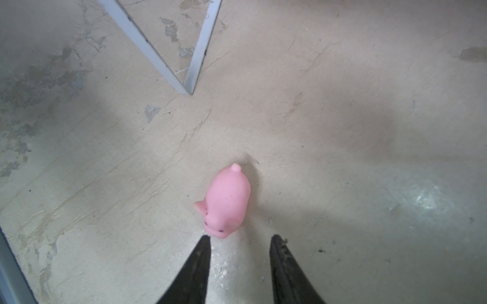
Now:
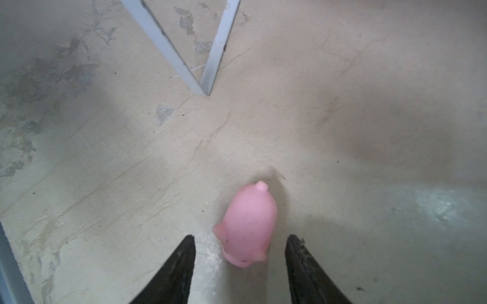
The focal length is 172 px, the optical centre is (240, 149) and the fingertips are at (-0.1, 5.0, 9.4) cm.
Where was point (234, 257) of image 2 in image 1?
[213, 229]
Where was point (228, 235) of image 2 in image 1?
[208, 211]
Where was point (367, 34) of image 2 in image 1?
[326, 39]
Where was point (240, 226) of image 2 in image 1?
[217, 201]
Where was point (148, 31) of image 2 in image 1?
[133, 40]
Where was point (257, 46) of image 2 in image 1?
[234, 50]
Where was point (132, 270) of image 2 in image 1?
[125, 252]
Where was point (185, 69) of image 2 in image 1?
[169, 72]
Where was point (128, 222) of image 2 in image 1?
[120, 210]
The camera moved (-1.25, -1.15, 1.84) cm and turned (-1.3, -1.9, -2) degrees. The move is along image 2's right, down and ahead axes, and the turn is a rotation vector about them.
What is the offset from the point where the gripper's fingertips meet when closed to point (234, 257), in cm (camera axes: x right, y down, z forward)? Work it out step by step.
In image 1: (213, 229)
Lens distortion: small
Corrected for the turn = (213, 229) rotated by (1.3, 1.9, 2) degrees = (216, 223)
Disparity in y = 223 - 257 = -34 px
Pixels from centre = 223 - 149 = 74 px
Depth = (focal length * move down - pixels from centre * move ahead) / disparity = (172 * (-1.15) - 74 * 1.84) / (-34) = (-197.8 - 136.16) / (-34) = -333.96 / (-34) = 9.8 cm
Right of the camera: about -0.4 cm
Down from the camera: about 5.8 cm
From the fingertips = (right, down, depth) - fingertips = (-0.4, 5.8, 9.8) - (-0.1, 5.0, 9.4) = (-0.3, 0.8, 0.4) cm
Between the fingers? yes
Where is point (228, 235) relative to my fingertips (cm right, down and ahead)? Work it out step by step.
In image 1: (208, 211)
Lens distortion: small
Corrected for the turn = (208, 211) rotated by (1.3, 1.9, 2) degrees = (212, 205)
Disparity in y = 205 - 235 = -30 px
Pixels from centre = 205 - 149 = 56 px
Depth = (focal length * move down - pixels from centre * move ahead) / disparity = (172 * (-1.15) - 56 * 1.84) / (-30) = (-197.8 - 103.04) / (-30) = -300.84 / (-30) = 10.0 cm
Right of the camera: about -0.7 cm
Down from the camera: about 4.7 cm
From the fingertips = (right, down, depth) - fingertips = (-0.7, 4.7, 10.0) - (-0.1, 5.0, 9.4) = (-0.6, -0.3, 0.6) cm
Between the fingers? maybe
